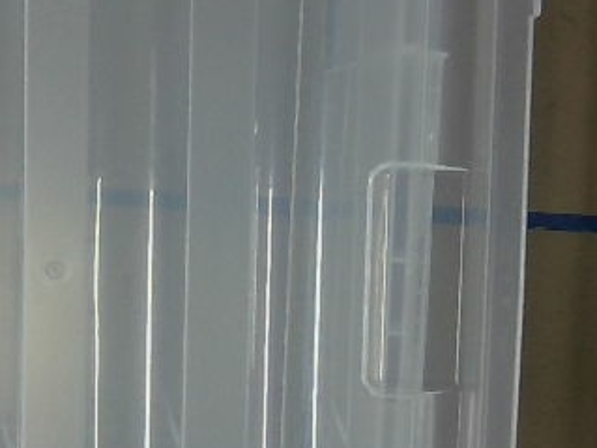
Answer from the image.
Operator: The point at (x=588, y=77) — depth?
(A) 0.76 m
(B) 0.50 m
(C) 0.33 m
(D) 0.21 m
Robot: B
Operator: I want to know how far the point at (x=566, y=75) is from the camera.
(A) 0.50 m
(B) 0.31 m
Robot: A
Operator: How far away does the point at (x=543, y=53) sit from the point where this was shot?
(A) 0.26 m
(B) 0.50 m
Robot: B
